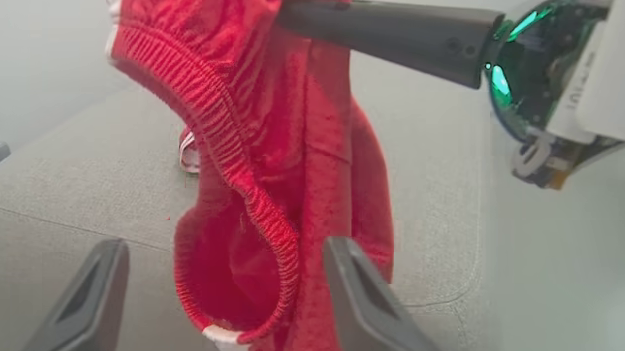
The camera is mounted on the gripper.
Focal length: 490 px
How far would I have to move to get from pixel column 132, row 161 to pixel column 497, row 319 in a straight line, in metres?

about 0.376m

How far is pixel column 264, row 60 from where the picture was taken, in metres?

about 0.203m

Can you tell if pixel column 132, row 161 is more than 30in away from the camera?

nope

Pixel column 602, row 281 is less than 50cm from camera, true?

nope

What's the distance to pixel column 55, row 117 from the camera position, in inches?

about 37.0in

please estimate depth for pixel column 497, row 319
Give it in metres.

about 0.429m

